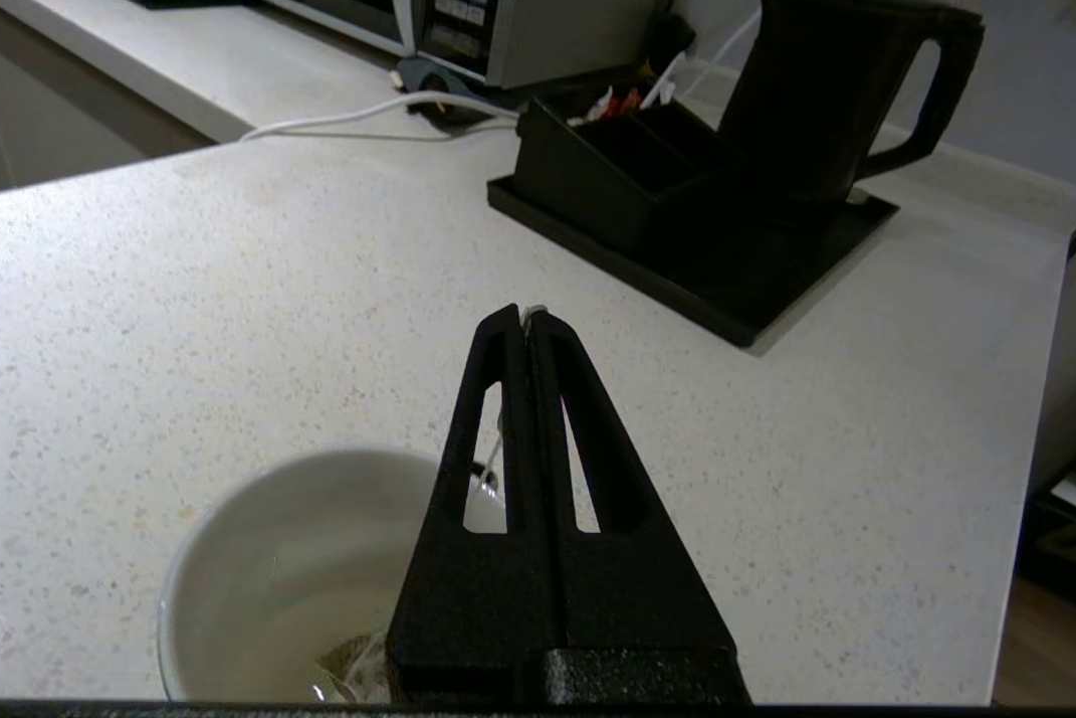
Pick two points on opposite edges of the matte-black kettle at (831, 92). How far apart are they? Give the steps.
Actual size ≈ 18.2 cm
Opposite edges: (745, 65), (944, 129)
Size in the image = √((944 - 745)² + (129 - 65)²) = 209 px
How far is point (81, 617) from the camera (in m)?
0.23
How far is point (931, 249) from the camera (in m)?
0.62
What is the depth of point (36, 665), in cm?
22.0
